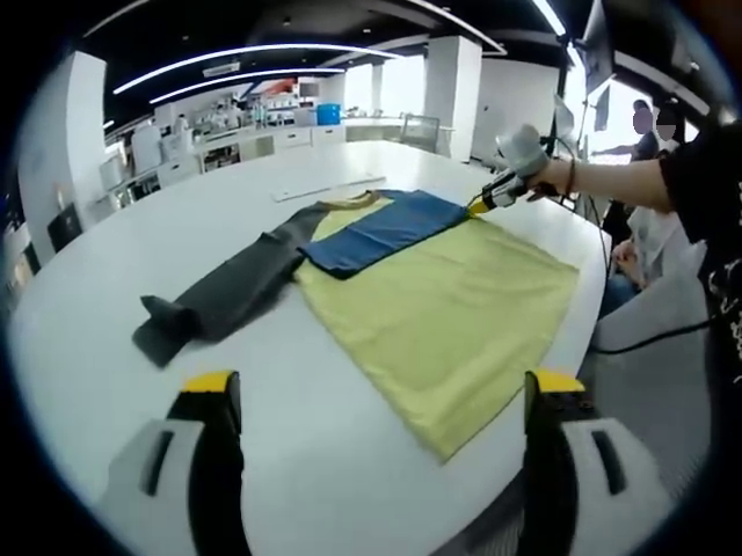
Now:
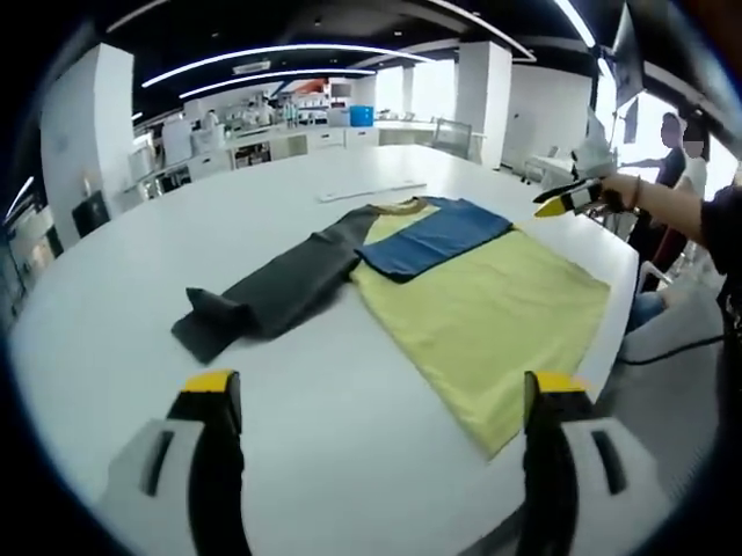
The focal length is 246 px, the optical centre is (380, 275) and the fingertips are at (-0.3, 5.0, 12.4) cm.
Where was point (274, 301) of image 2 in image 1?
[219, 304]
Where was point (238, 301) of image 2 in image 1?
[185, 306]
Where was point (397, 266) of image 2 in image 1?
[339, 262]
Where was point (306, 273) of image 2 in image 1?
[252, 275]
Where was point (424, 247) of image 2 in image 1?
[372, 240]
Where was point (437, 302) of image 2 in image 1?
[383, 297]
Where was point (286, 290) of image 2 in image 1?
[232, 292]
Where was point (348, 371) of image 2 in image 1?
[288, 372]
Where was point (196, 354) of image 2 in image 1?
[154, 360]
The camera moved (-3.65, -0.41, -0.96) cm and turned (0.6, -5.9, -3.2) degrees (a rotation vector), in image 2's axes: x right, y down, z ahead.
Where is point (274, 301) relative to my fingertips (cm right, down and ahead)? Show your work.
Match in image 1: (219, 304)
Lens distortion: too large to triangulate
Estimated depth: about 25.7 cm
Right of the camera: about -12.0 cm
Down from the camera: about 3.0 cm
From the fingertips = (right, down, depth) - fingertips = (-12.0, 3.0, 25.7) - (-0.3, 5.0, 12.4) = (-11.7, -2.0, 13.3) cm
Between the fingers? no
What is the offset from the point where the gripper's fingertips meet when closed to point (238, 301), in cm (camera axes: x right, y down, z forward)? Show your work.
Match in image 1: (185, 306)
Lens distortion: too large to triangulate
Estimated depth: about 25.1 cm
Right of the camera: about -16.6 cm
Down from the camera: about 3.1 cm
From the fingertips = (right, down, depth) - fingertips = (-16.6, 3.1, 25.1) - (-0.3, 5.0, 12.4) = (-16.3, -1.9, 12.7) cm
Between the fingers? no
